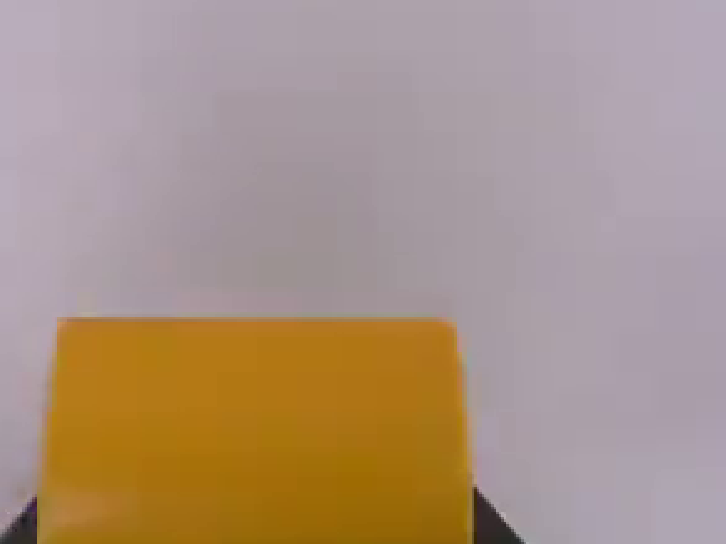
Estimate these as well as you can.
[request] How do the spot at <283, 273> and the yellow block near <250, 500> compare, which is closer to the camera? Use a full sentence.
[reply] Between the yellow block near <250, 500> and the spot at <283, 273>, the nearer to the camera turns out to be the yellow block near <250, 500>.
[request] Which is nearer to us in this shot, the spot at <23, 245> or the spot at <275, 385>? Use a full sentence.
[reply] Of the spot at <23, 245> and the spot at <275, 385>, the shallower in depth is the spot at <275, 385>.
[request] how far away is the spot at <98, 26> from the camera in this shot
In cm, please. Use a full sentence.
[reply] From the viewpoint of this photo, the spot at <98, 26> is 18.7 cm away.
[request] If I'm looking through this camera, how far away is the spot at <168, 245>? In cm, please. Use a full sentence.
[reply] From the viewpoint of this photo, the spot at <168, 245> is 19.6 cm away.
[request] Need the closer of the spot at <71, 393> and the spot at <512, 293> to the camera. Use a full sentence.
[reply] Of the spot at <71, 393> and the spot at <512, 293>, nearest the camera position is the spot at <71, 393>.
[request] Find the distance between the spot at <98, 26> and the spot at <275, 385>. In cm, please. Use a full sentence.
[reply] A straight line from the spot at <98, 26> to the spot at <275, 385> would be 13.0 cm long.
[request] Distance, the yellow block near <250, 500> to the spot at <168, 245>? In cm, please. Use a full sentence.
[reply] The vector from the yellow block near <250, 500> to the spot at <168, 245> has a length of 12.7 cm.
